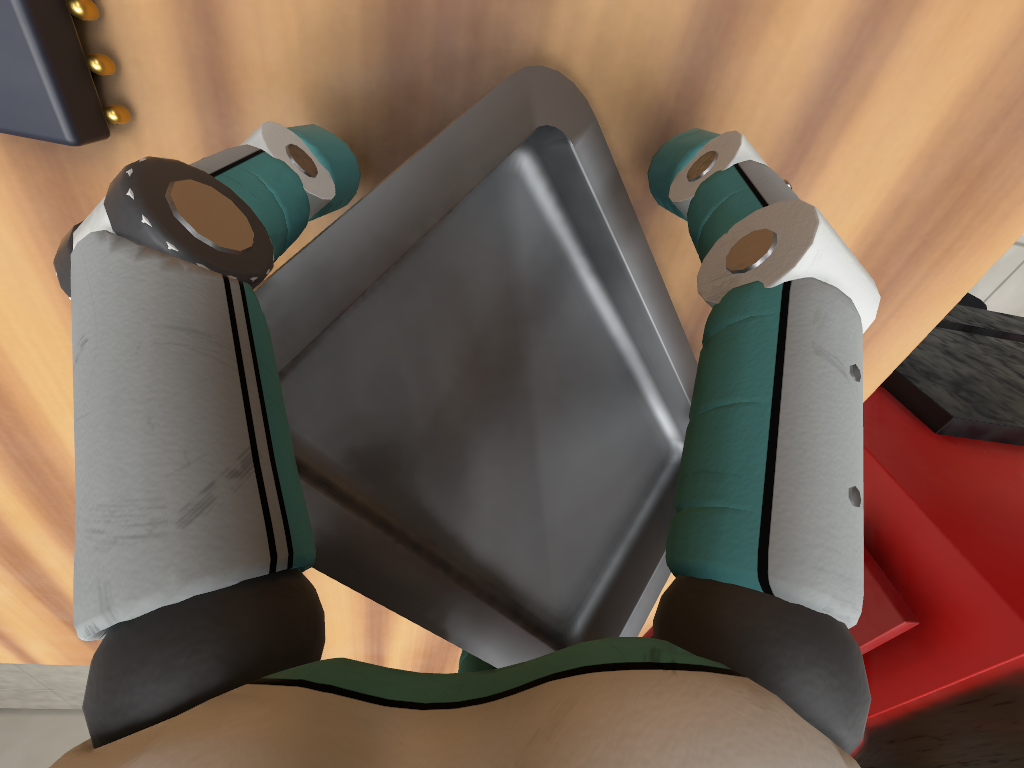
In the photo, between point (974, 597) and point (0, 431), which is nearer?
point (0, 431)

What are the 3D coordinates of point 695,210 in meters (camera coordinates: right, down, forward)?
(0.034, -0.032, 0.079)

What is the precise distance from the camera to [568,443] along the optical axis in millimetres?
145

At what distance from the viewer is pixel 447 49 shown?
101 millimetres

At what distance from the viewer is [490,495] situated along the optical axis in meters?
0.13

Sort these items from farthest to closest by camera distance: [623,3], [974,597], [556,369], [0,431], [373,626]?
[974,597] > [373,626] > [0,431] > [556,369] > [623,3]

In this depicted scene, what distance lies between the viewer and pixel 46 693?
9.004ft

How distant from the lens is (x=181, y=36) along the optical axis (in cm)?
9.8

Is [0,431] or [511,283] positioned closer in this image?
[511,283]

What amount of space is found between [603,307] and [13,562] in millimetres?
341

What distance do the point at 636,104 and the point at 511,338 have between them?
6.8cm

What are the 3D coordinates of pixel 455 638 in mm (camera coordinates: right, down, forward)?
(-14, 63, 105)

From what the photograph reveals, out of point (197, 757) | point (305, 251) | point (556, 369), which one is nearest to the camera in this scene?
point (197, 757)

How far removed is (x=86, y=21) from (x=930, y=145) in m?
0.21

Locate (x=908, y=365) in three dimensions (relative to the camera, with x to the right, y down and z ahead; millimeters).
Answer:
(604, -28, 648)

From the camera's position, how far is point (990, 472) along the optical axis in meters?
0.52

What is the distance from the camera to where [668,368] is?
151 millimetres

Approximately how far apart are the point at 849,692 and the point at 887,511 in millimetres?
598

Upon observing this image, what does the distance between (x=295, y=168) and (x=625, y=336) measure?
0.11m

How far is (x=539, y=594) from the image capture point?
0.15 m

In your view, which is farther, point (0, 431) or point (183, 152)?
point (0, 431)

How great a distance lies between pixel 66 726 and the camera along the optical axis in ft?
9.47

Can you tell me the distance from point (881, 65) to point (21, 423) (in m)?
0.31
